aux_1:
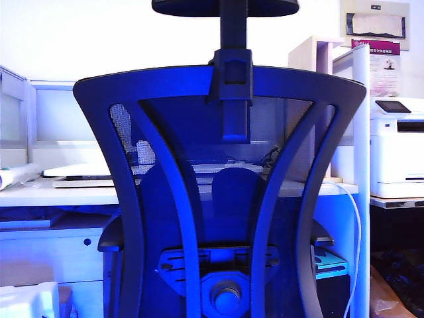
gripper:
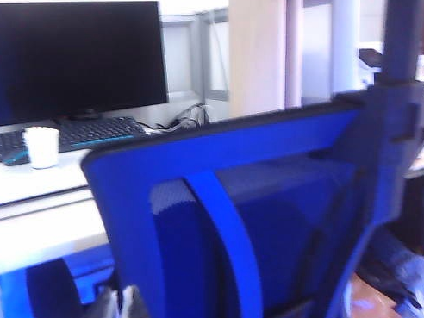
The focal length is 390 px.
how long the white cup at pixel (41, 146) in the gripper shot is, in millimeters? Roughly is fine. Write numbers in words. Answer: one hundred two millimetres
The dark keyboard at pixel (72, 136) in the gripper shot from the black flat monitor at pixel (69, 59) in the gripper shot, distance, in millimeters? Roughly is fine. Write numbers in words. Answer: two hundred forty-six millimetres
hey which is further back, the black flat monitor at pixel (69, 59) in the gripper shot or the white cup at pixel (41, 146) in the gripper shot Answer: the black flat monitor
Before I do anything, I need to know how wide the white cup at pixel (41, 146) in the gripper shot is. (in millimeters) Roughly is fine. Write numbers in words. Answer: seventy-two millimetres
